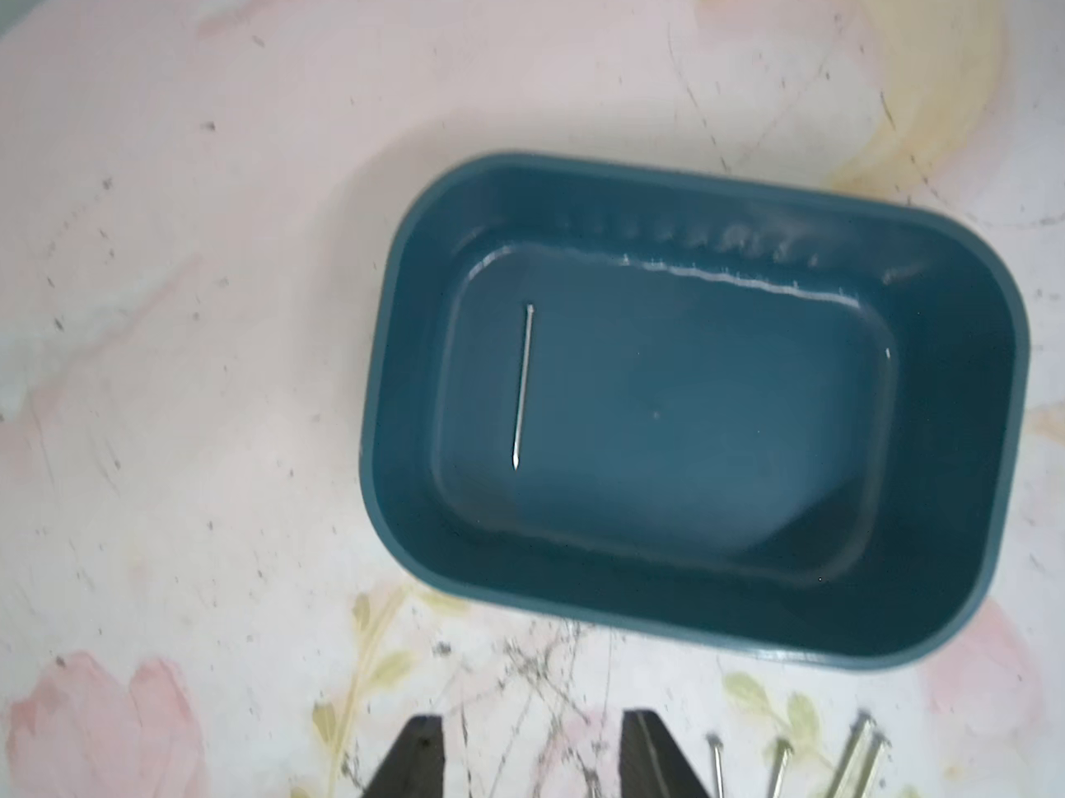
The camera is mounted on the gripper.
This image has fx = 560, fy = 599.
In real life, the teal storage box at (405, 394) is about 0.244 m long.
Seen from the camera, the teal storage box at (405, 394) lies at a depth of 0.242 m.
